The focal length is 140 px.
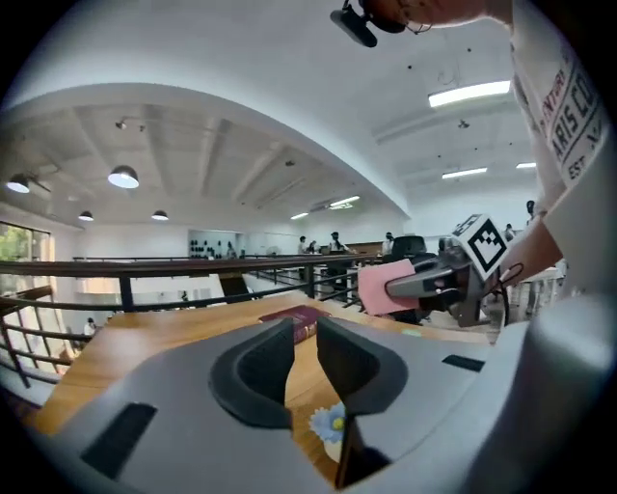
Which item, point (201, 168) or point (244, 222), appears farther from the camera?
point (244, 222)

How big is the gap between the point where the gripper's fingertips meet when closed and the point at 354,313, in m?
0.567

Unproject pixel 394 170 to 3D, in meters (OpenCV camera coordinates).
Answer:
(2.362, -2.055, 3.227)

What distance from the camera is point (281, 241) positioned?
5403 mm

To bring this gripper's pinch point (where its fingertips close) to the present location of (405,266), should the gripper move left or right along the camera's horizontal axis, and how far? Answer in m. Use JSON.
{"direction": "right", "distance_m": 0.153}

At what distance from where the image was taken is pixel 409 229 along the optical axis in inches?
157.01

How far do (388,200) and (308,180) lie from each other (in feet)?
7.623

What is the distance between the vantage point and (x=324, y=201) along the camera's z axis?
5175 mm

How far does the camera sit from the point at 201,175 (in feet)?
11.334

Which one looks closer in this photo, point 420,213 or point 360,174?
point 360,174

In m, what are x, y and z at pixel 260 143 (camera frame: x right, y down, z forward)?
(-0.993, -2.333, 2.757)

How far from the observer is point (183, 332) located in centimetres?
35.5

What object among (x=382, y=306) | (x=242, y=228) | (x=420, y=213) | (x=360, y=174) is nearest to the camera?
(x=382, y=306)

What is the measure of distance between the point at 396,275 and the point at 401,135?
3391mm

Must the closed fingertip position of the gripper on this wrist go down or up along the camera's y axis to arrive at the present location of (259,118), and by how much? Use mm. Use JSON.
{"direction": "up", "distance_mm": 1080}

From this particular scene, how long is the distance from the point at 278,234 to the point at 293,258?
14.674 feet

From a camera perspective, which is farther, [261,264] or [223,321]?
[261,264]

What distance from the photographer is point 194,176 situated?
343.2 centimetres

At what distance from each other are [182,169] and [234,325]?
4.725 m

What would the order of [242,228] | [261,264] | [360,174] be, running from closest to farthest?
[261,264]
[360,174]
[242,228]

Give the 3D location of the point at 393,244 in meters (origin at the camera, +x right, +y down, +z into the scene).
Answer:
(0.854, -0.032, 1.279)

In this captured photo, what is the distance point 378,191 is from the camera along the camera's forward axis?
235.7 cm

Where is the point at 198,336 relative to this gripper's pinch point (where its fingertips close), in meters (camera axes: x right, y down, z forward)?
(-0.346, 0.226, 0.245)

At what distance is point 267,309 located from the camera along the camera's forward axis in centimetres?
64.1

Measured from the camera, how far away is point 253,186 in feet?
14.161

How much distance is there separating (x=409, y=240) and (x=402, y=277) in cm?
121.8

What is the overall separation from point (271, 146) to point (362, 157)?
82.21 inches
